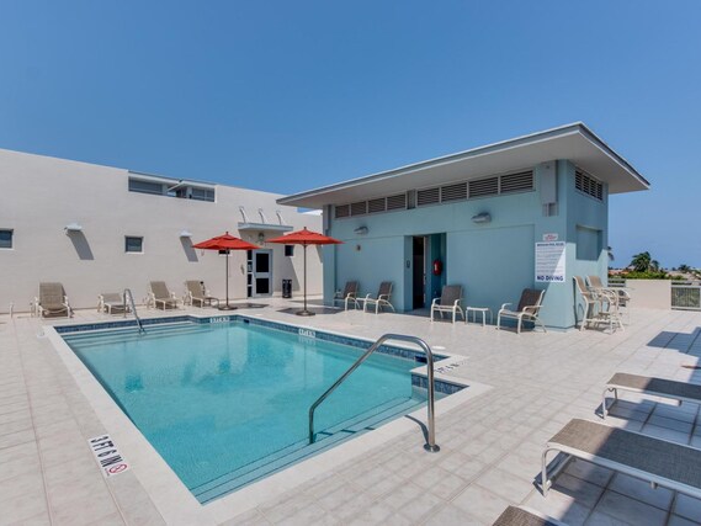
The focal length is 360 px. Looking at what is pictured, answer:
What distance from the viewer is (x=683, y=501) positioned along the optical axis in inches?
86.8

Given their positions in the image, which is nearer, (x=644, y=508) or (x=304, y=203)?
(x=644, y=508)

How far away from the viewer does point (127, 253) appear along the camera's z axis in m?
12.0

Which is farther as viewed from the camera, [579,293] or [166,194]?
[166,194]

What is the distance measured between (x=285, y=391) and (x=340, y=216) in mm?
8361

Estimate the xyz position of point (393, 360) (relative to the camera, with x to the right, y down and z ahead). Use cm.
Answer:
(74, 168, 625)

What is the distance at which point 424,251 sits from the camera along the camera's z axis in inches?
451

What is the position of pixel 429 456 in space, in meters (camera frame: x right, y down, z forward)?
(0.57, 1.40, 2.62)

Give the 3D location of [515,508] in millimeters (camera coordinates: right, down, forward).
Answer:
(844, 1258, 1884)

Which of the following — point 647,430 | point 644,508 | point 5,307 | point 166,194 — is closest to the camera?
point 644,508

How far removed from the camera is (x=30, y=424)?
122 inches

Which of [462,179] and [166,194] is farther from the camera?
[166,194]

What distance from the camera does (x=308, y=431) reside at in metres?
3.83

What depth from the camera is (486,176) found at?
29.0 ft

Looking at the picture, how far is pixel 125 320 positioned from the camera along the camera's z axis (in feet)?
29.1

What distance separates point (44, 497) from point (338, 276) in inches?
425

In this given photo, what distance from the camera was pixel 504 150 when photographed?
701 centimetres

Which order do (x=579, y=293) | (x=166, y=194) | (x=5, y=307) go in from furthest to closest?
(x=166, y=194), (x=5, y=307), (x=579, y=293)

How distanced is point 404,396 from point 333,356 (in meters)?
2.27

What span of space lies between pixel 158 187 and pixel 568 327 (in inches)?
579

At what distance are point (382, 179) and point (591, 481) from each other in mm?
7783

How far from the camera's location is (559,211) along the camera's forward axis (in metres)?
7.70

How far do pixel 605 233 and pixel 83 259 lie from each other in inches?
608
